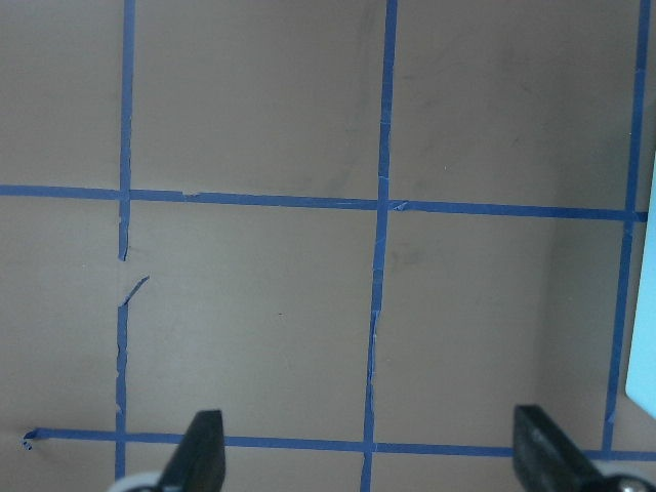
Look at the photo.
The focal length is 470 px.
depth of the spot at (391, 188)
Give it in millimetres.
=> In this image, the depth of the spot at (391, 188) is roughly 452 millimetres.
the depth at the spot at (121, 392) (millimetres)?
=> Judging by eye, the spot at (121, 392) is 467 millimetres from the camera.
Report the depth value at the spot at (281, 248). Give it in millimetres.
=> The camera sees the spot at (281, 248) at a depth of 456 millimetres.
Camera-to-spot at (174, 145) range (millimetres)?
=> The camera is separated from the spot at (174, 145) by 448 millimetres.
